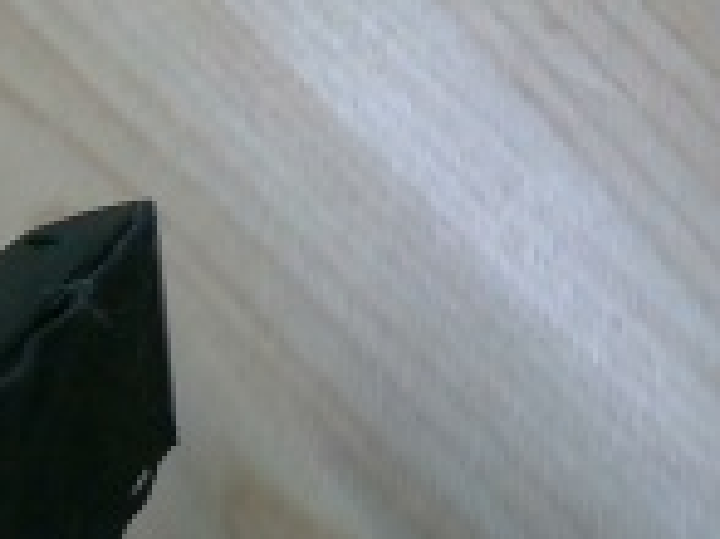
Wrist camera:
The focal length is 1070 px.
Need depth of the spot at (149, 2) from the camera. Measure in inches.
approx. 5.8 in
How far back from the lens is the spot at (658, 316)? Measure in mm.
approx. 120 mm
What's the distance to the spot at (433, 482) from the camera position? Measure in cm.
approx. 11.9 cm
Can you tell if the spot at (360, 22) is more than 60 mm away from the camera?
yep
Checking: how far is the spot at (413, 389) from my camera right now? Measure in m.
approx. 0.123 m
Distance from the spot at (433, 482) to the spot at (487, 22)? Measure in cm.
approx. 5.9 cm
